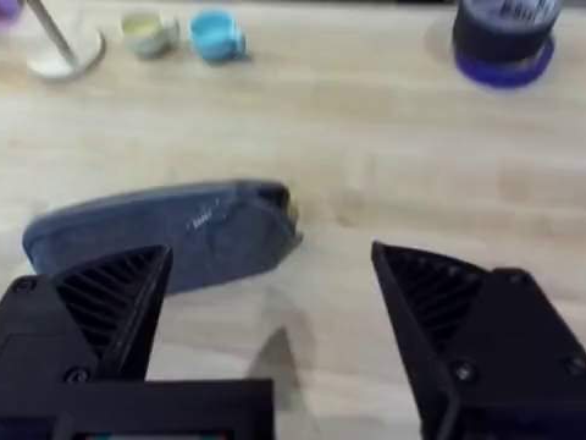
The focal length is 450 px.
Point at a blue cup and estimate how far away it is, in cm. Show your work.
Location: (216, 36)
Opposite edges: (191, 40), (240, 30)
Size in the image = √((240 - 191)² + (40 - 30)²) = 50 px
Physical size ≈ 5.8 cm
Distance from the camera = focal length · physical size / size in the image = 450 · 5.8 / 50 = 52.2 cm
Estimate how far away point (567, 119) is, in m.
0.458
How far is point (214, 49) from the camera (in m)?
0.523
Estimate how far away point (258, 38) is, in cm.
56.1
